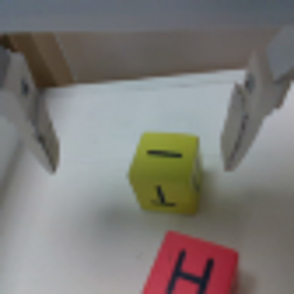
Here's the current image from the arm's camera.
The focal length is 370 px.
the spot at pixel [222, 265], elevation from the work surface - 36mm.
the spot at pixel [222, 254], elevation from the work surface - 36mm.
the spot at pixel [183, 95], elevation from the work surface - 0mm.
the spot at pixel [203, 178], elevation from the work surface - 0mm.
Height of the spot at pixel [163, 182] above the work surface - 36mm.
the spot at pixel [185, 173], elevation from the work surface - 37mm.
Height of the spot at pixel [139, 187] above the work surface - 27mm.
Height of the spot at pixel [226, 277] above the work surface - 36mm.
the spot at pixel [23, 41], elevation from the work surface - 40mm.
